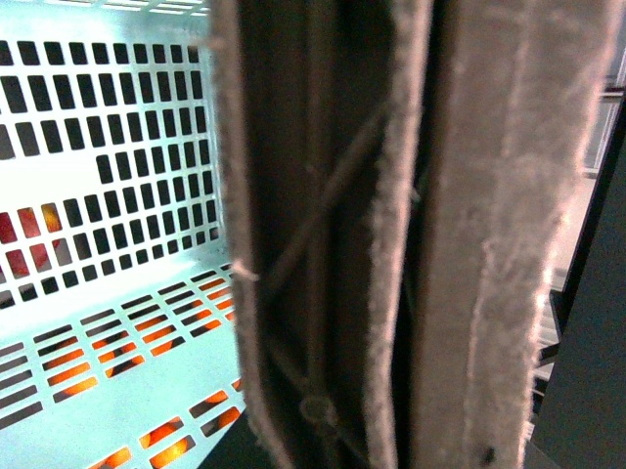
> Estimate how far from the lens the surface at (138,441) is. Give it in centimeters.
20.4 centimetres
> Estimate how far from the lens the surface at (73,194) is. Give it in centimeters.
27.1 centimetres
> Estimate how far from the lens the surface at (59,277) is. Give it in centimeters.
28.5 centimetres
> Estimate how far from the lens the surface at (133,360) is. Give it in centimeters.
25.3 centimetres
